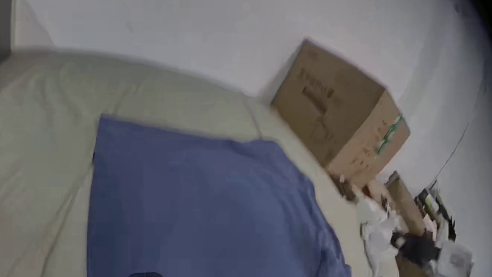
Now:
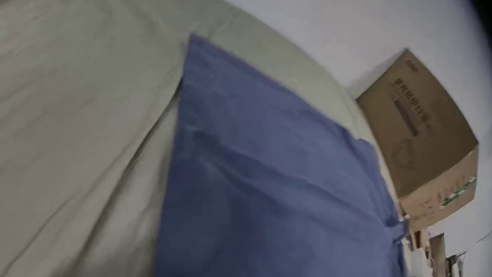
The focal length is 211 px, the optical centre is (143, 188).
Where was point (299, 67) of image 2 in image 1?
[195, 102]
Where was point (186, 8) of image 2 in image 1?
[101, 88]
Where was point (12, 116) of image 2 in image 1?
[20, 186]
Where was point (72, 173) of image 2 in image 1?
[53, 205]
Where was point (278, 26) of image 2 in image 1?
[184, 66]
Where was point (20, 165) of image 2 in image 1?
[31, 206]
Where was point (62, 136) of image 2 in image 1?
[45, 192]
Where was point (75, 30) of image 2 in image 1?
[36, 131]
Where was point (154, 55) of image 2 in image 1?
[80, 139]
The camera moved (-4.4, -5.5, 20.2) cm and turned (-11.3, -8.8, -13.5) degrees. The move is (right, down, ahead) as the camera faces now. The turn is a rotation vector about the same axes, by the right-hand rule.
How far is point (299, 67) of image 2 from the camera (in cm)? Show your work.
Match in image 1: (195, 102)
Lens distortion: too large to triangulate
Depth ≈ 40.0 cm
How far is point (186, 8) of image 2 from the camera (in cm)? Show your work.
Match in image 1: (101, 88)
Lens distortion: too large to triangulate
Depth ≈ 33.8 cm
